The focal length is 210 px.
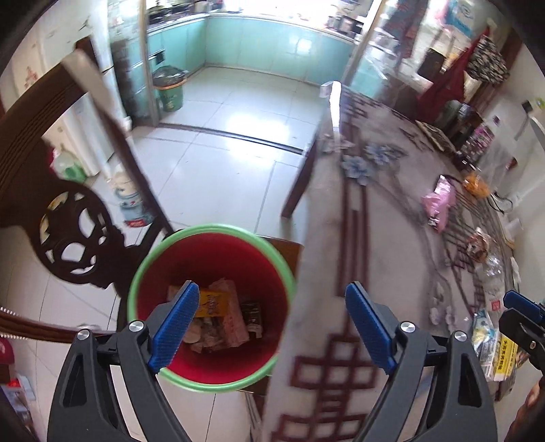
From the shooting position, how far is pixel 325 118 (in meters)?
0.414

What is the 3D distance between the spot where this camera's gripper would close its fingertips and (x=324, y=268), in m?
0.119

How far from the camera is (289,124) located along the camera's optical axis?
1.529 metres

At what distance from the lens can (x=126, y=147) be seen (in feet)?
0.957

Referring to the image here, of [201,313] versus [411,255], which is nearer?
[411,255]

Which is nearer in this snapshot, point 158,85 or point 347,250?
point 347,250

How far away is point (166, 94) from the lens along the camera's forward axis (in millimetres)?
1246

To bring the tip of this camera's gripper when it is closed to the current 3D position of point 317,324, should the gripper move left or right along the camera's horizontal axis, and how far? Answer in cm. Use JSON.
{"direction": "right", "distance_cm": 4.8}

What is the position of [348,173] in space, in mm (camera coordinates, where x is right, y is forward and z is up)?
(118, 307, 87)

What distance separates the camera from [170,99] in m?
1.306

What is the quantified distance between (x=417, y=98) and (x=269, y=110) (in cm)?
120.5

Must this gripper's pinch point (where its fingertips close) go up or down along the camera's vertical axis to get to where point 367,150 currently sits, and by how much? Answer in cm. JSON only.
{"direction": "up", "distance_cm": 18.7}

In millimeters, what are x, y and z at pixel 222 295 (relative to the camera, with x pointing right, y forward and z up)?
(-106, 418, -141)

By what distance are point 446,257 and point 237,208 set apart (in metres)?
0.973

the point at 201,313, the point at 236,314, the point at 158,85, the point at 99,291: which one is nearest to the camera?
the point at 201,313

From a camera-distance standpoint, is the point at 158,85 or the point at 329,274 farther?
the point at 158,85

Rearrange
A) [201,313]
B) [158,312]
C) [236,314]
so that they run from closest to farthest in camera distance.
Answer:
[158,312] → [201,313] → [236,314]

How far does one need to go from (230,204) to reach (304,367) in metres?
1.001

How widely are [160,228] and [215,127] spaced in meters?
1.162

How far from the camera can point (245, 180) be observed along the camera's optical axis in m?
1.195

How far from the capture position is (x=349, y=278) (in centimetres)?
22.8

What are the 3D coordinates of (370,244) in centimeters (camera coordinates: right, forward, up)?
(12.9, 25.5, -2.0)

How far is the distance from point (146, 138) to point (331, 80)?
2.041 m

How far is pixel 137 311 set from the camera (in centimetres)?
23.5

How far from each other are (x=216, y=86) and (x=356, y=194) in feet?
6.810

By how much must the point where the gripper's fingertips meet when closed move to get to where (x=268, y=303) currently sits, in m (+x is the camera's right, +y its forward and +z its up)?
(-0.008, 0.263, -0.111)

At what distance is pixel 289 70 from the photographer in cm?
191.2
